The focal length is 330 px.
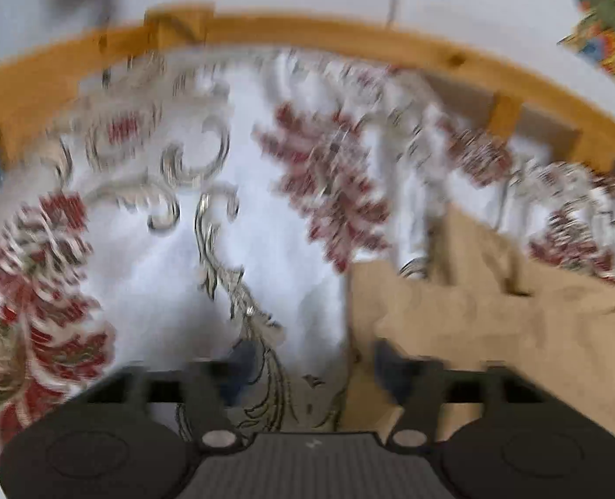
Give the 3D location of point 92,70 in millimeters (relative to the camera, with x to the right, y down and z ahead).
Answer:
(-254, -214, 273)

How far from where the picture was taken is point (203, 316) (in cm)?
17.9

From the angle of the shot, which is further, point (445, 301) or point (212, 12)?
point (212, 12)

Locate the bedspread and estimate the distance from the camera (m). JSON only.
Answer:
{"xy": [171, 278], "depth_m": 0.180}

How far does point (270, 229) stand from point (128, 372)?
153 millimetres

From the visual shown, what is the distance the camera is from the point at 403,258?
290mm

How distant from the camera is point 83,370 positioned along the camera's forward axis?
0.12 metres

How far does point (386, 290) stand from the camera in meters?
0.23

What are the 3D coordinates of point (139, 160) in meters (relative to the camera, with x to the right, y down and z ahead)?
(-0.125, -0.068, 0.212)

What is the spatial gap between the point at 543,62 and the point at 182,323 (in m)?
0.67

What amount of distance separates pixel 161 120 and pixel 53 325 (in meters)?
0.18

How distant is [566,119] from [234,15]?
581 mm

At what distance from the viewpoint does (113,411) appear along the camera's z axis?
0.06 m

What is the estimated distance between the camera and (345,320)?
214 millimetres

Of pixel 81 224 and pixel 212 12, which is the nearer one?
pixel 81 224

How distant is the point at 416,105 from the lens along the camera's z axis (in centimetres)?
40.0

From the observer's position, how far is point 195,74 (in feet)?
0.89

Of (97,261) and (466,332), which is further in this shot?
(466,332)
